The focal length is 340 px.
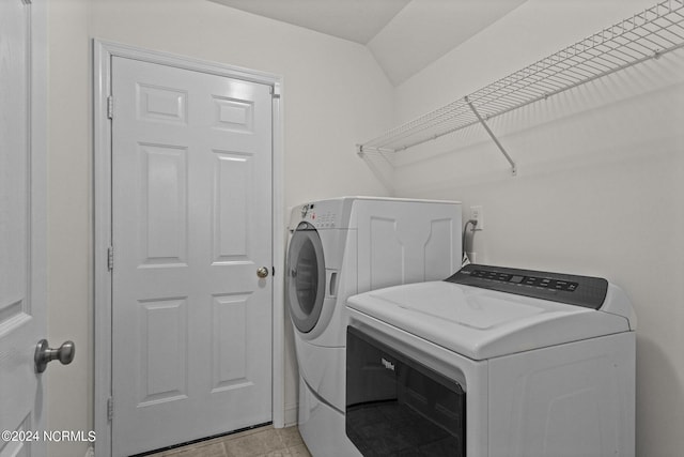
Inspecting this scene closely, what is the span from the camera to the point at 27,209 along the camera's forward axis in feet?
2.35

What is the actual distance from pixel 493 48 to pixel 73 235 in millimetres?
2178

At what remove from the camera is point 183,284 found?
196cm

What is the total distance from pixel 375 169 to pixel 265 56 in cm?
106

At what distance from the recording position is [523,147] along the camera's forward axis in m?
1.61

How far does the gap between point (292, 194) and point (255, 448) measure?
150 cm

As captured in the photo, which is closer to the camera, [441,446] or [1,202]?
[1,202]

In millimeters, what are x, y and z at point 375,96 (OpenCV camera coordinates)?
(253, -990, 2588)

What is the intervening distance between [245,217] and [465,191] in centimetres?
132

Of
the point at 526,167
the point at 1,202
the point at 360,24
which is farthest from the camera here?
the point at 360,24

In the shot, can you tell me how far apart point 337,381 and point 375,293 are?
1.52ft

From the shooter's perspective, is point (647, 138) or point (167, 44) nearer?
point (647, 138)

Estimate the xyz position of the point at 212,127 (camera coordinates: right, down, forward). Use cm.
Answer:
(-77, -59, 204)

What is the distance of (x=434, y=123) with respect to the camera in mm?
2057

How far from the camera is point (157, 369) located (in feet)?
6.24

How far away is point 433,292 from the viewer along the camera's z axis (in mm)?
1423

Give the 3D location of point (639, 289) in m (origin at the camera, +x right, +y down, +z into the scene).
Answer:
(1.03, 0.21, 1.19)

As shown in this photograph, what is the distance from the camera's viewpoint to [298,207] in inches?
81.0

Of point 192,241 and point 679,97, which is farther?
point 192,241

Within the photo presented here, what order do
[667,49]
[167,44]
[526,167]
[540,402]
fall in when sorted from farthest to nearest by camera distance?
[167,44] → [526,167] → [667,49] → [540,402]

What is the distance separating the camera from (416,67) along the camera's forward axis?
7.72ft

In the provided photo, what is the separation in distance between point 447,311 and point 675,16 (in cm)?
122

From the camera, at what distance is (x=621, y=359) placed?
1.07 m
